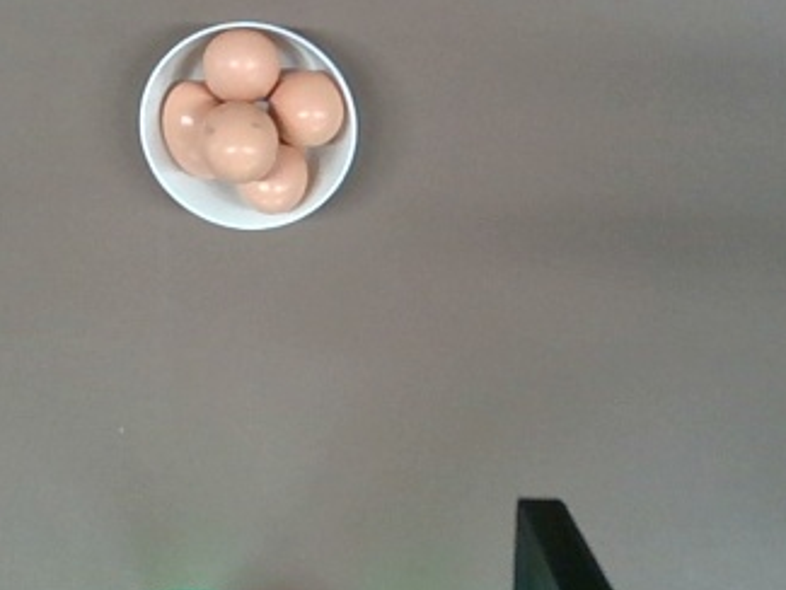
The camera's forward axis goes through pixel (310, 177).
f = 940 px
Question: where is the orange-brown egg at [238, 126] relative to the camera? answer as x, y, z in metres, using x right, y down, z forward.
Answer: (-0.037, -0.026, 0.484)

